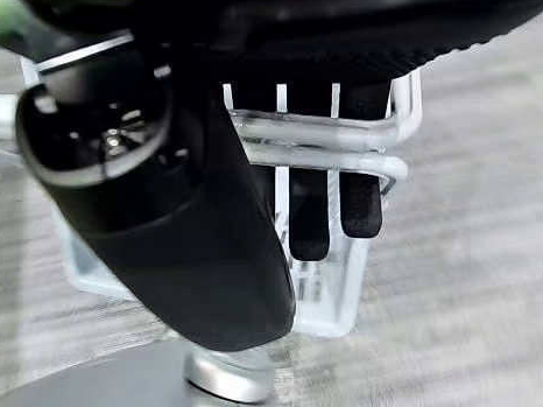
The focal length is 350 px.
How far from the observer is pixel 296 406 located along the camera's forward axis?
22.06 inches

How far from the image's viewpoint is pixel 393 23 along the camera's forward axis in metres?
0.050

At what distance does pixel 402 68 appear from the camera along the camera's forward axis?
0.068m

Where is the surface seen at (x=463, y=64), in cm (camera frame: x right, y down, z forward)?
(38.8, -28.1, 69.3)

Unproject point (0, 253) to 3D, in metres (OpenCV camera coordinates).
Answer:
(-0.506, 0.093, 0.678)

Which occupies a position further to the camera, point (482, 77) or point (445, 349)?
point (482, 77)

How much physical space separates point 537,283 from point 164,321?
2.215 feet

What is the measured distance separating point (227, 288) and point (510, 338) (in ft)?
2.106

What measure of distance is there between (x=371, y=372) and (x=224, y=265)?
1.894 feet

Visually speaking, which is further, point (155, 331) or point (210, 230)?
point (155, 331)

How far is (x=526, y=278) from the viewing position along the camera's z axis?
0.569 meters

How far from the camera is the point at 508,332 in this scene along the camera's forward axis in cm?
55.1

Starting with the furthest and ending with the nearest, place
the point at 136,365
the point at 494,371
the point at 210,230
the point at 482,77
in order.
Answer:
the point at 482,77
the point at 494,371
the point at 136,365
the point at 210,230

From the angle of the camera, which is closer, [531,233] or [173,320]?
[173,320]

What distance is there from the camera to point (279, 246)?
83 mm

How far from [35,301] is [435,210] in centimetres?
73.0

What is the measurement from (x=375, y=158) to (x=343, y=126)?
0.014 m

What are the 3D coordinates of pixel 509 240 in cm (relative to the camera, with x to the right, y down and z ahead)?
(40.6, 6.3, 58.8)

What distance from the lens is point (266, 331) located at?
0.307 ft

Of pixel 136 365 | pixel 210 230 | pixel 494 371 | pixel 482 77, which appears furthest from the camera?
pixel 482 77

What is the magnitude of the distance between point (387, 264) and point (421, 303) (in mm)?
81

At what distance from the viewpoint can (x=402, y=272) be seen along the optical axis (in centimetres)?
59.5

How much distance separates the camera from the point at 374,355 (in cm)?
56.6
